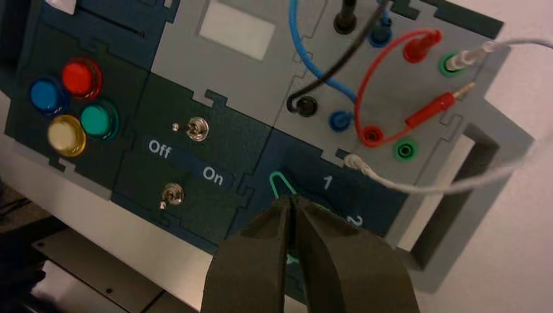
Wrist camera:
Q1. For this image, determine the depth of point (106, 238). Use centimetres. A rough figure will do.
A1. Looks like 34 centimetres.

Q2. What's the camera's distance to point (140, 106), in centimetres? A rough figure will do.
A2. Roughly 21 centimetres.

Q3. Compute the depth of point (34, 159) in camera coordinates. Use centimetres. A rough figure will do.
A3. 23 centimetres or so.

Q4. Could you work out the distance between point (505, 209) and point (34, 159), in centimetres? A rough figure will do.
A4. Approximately 41 centimetres.

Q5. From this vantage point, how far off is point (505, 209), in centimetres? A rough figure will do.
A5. Looks like 25 centimetres.

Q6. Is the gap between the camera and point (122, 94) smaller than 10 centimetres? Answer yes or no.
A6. No

